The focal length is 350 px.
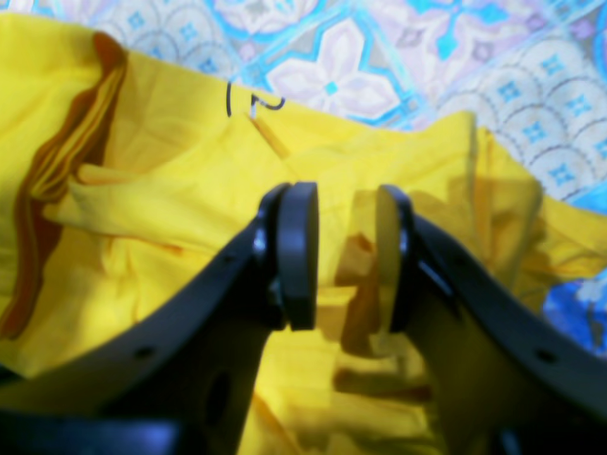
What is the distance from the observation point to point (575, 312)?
0.178 meters

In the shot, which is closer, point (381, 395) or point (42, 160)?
point (381, 395)

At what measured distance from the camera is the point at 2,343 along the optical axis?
0.730 ft

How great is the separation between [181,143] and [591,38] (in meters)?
0.256

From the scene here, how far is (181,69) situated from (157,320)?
0.212 m

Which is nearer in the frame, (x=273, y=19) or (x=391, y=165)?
(x=391, y=165)

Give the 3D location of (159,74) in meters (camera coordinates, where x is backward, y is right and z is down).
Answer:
(-0.238, -0.093, -0.100)

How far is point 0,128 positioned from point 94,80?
0.222 ft

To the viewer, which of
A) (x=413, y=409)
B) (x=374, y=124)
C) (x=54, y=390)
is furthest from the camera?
(x=374, y=124)

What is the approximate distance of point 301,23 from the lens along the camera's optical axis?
0.727ft

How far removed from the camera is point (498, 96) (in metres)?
0.193

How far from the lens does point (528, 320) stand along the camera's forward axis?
60mm

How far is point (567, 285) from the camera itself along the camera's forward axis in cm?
18.0

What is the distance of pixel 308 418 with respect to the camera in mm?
179

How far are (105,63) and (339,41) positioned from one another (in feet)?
0.492

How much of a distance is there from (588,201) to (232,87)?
0.225m

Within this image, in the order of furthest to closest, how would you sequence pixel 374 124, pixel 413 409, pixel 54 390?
1. pixel 374 124
2. pixel 413 409
3. pixel 54 390

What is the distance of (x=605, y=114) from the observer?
180mm

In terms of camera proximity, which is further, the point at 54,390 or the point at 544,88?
the point at 544,88

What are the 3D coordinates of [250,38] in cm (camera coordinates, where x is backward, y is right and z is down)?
(-22.9, -3.3, -12.2)

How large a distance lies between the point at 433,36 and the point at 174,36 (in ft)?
0.553

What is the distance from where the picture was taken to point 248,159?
213 millimetres

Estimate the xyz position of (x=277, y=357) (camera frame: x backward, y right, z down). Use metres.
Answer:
(-0.182, -0.013, 0.068)
